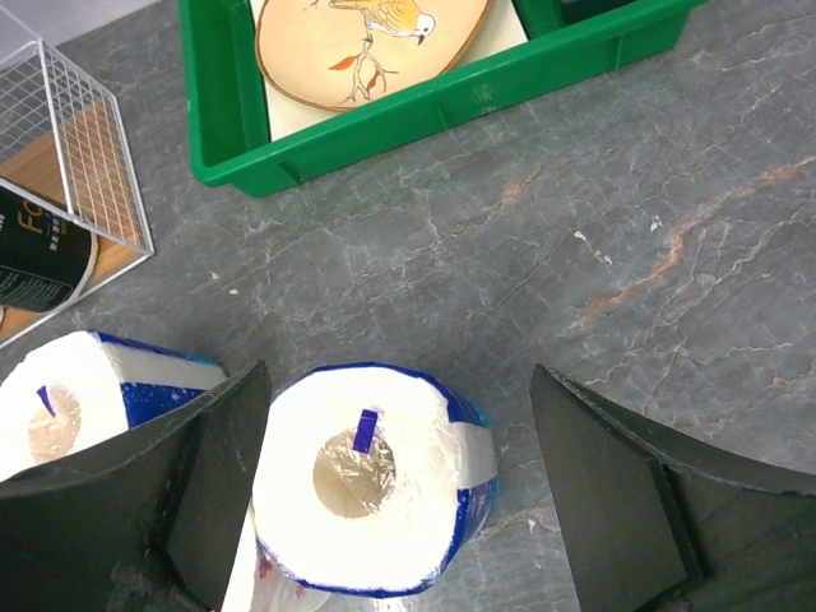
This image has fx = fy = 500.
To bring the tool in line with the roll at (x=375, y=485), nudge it left.
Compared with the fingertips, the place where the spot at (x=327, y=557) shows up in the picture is lower.
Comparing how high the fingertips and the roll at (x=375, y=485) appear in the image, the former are higher.
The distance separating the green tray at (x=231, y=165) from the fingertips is 26.8 centimeters.
